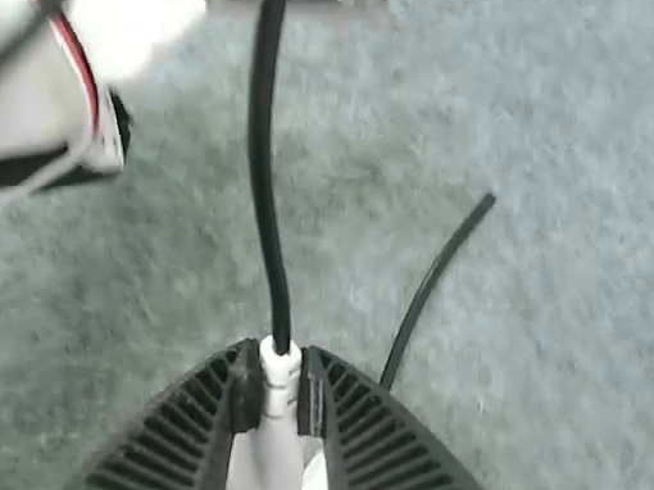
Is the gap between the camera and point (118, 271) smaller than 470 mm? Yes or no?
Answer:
Yes
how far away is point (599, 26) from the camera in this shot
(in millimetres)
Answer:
About 320 mm
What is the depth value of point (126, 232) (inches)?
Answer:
About 8.9 in
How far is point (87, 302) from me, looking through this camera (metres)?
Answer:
About 0.217 m
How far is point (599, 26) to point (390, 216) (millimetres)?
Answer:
About 170 mm
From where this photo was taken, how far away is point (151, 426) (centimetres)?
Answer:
About 9.7 cm
